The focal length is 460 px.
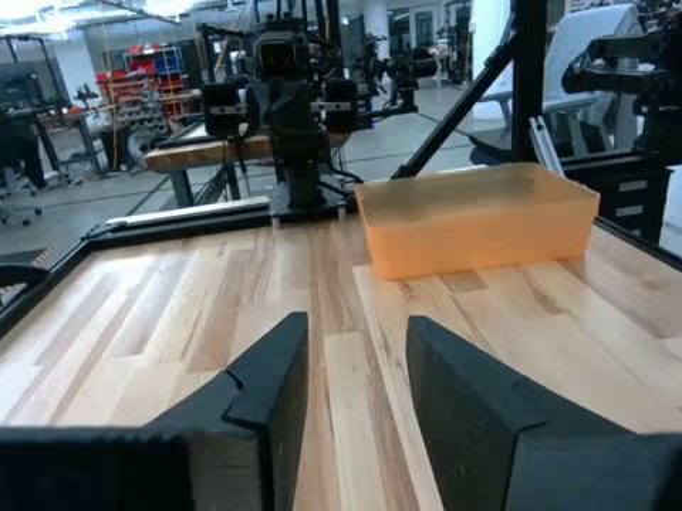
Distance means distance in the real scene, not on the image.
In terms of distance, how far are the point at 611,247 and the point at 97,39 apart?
202.21 inches

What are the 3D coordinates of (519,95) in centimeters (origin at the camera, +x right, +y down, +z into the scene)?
(27.0, -24.3, 71.0)

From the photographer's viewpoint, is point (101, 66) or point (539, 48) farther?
point (101, 66)

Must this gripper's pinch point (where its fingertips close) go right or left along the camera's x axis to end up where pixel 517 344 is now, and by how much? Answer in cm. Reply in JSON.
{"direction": "right", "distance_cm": 14.2}

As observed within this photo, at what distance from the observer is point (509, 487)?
0.06m

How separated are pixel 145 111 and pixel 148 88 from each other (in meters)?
0.22

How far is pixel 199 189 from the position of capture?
202.9 cm

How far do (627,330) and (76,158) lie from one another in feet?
17.79

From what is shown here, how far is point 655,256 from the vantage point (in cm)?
49.9

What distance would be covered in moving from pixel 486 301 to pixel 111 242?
23.45 inches

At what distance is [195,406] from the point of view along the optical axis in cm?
6.3

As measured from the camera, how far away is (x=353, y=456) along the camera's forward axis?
0.30m

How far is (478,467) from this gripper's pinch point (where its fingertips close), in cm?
4.4

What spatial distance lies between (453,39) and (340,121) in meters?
4.12

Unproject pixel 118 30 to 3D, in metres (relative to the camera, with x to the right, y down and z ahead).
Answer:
(-2.156, -2.180, 4.346)

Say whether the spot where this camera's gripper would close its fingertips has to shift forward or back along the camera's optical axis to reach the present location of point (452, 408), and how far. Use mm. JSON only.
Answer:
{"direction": "back", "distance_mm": 30}

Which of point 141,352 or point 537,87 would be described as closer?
point 141,352

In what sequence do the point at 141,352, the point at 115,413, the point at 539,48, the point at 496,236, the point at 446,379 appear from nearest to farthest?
the point at 446,379 → the point at 115,413 → the point at 141,352 → the point at 496,236 → the point at 539,48

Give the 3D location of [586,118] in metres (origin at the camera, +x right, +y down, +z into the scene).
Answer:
(1.076, -0.603, 2.065)

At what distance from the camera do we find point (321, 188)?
796 mm

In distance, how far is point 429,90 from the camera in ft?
14.59

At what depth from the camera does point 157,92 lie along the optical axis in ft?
14.75

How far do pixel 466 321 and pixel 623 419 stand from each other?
0.491ft

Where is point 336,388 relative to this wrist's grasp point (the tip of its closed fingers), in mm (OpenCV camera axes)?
(-10, 86, 256)

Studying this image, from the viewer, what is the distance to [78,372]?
42.2 centimetres

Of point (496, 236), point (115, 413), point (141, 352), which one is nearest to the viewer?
point (115, 413)

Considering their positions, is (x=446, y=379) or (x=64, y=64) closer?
(x=446, y=379)
